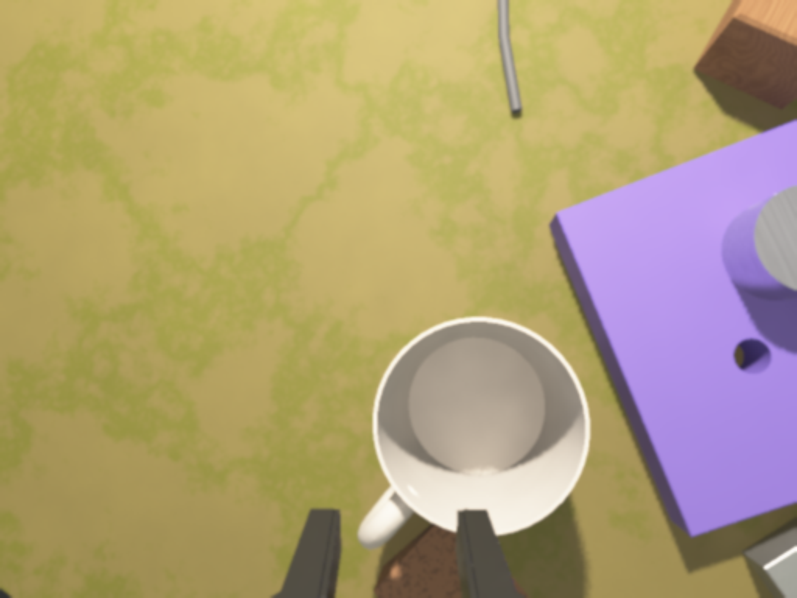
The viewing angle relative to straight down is 9°.
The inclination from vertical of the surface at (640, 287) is 90°.
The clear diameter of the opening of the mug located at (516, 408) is 0.07 metres.
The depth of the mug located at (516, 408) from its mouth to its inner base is 0.07 metres.
